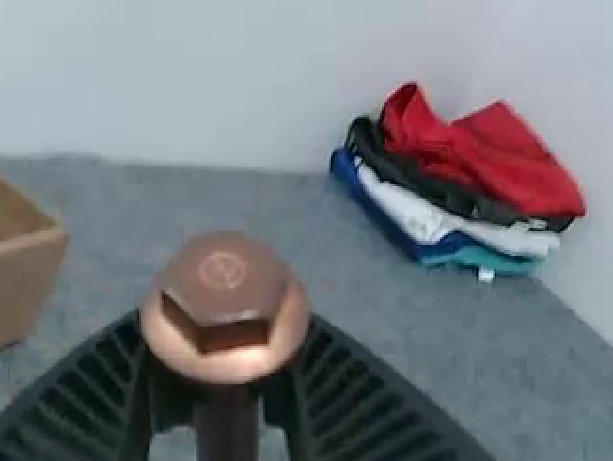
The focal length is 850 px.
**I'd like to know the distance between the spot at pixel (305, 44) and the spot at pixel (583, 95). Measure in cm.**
Straight line: 26.1 cm.

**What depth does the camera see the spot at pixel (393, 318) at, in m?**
Looks like 0.616 m.

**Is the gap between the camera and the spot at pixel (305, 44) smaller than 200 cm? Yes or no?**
Yes.

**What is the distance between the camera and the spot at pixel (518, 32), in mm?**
It's 806 mm away.

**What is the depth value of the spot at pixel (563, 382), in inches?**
Looks like 25.4 in.

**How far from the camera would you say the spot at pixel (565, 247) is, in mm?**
Roughly 778 mm.

